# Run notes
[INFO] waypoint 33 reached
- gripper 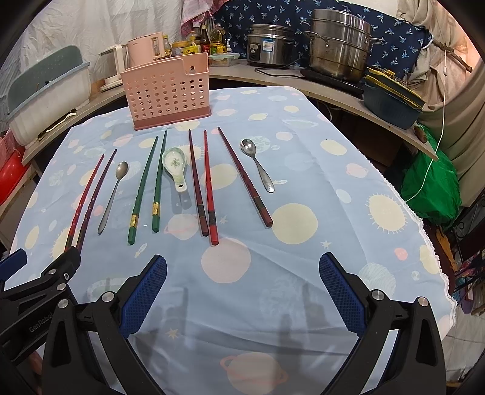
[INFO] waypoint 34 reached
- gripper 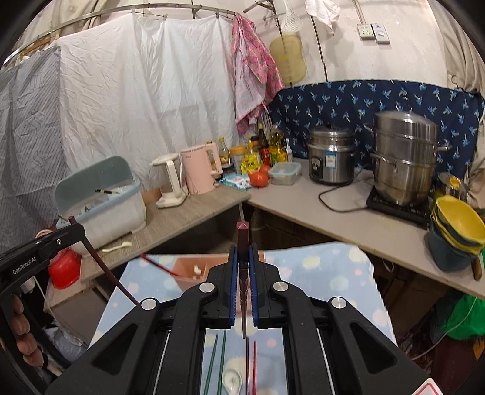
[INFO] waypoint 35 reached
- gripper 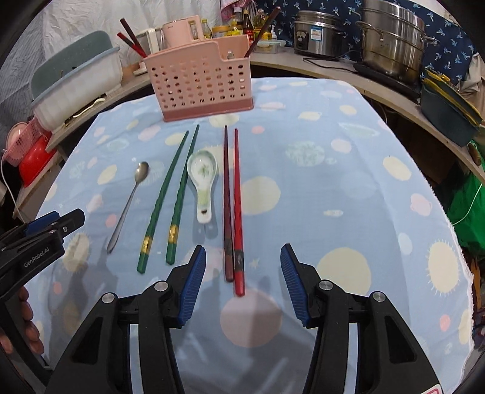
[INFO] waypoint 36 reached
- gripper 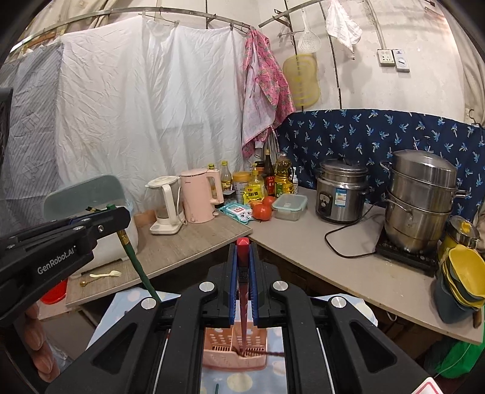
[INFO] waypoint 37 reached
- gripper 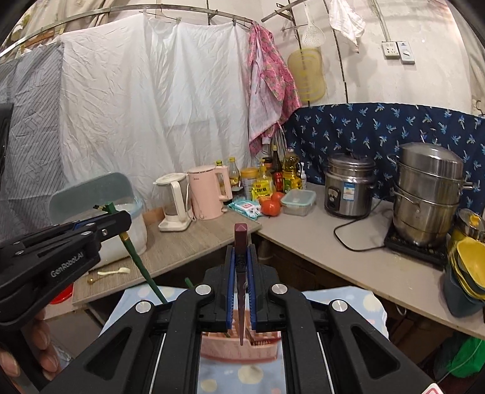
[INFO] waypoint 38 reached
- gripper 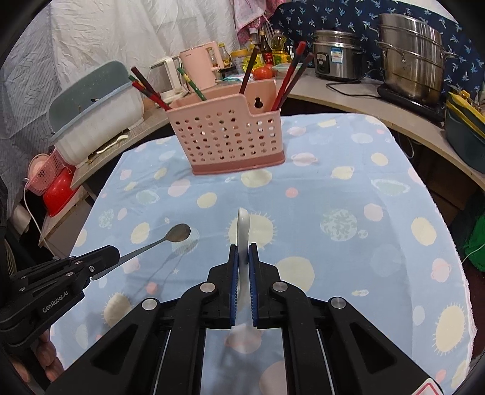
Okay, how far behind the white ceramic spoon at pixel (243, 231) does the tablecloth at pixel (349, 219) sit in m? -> About 0.114 metres
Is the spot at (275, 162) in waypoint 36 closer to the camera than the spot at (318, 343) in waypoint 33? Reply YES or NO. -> NO
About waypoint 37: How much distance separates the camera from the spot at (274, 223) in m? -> About 0.840 metres
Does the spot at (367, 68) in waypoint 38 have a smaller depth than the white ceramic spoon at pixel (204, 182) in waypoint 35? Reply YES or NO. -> NO
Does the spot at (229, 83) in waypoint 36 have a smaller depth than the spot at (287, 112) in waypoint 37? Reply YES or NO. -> YES
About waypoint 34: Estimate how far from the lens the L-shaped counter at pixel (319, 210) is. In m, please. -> About 0.682 metres
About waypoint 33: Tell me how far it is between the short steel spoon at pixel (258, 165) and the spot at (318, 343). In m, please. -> About 0.229 metres
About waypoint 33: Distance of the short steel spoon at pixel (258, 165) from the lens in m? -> About 0.263 metres
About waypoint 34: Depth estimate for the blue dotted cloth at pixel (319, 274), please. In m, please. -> About 0.432 metres
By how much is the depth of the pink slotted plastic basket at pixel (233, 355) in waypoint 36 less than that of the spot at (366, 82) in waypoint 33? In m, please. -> 0.186 metres
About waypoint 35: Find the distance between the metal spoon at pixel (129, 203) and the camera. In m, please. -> About 0.215 metres
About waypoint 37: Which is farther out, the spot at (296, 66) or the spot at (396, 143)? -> The spot at (296, 66)
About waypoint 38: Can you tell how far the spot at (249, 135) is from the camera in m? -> About 0.295 metres
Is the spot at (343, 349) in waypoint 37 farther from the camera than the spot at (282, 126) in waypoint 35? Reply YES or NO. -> NO
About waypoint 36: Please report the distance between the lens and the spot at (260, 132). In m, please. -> About 1.129 metres
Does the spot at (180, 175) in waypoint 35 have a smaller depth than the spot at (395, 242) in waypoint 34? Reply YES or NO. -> YES
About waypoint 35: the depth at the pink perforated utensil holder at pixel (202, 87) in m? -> About 0.278 metres
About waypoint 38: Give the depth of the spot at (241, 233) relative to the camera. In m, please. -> About 0.111 metres
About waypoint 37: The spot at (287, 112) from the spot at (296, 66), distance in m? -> About 0.362 metres
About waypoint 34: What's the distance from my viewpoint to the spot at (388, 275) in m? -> About 0.523 metres
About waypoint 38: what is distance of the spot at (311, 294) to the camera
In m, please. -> About 0.179 metres
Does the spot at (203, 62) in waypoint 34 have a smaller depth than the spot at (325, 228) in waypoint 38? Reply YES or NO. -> NO
